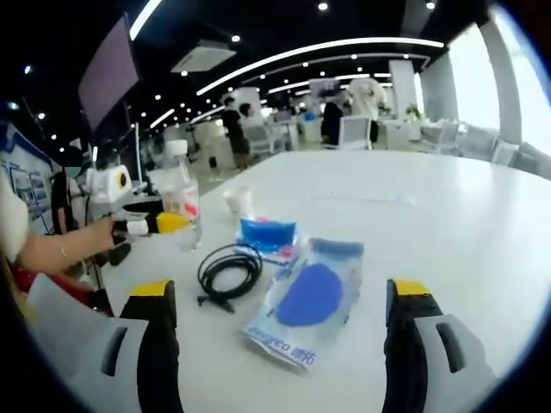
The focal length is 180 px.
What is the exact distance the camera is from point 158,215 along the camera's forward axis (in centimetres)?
21.9

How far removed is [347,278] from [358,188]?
337 millimetres

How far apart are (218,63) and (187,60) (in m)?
0.787

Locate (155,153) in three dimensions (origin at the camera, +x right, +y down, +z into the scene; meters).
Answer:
(-3.666, -1.466, 4.367)

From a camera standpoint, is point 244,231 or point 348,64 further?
point 348,64

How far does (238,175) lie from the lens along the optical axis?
2.851 feet

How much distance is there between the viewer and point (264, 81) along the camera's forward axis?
186.10 inches

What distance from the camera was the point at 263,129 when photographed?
2723 millimetres

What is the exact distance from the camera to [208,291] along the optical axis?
0.247 metres

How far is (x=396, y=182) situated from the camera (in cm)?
49.1

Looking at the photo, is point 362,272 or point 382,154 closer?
point 362,272

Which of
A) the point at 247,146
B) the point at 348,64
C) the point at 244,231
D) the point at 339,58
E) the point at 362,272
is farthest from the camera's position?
the point at 348,64

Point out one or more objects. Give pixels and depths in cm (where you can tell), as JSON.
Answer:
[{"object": "cup", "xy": [237, 199], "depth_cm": 41.6}, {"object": "coiled black cable", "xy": [229, 271]}, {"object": "smaller blue packet", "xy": [268, 234], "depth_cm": 34.3}, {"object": "table", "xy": [448, 224]}, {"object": "bottle", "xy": [181, 202], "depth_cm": 23.2}]

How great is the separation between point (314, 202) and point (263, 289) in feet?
0.938

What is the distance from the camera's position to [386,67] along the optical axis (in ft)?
12.062

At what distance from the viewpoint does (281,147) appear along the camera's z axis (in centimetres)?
305.7

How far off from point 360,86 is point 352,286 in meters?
2.579

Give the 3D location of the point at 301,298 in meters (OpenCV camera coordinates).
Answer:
(0.031, 0.130, 0.222)
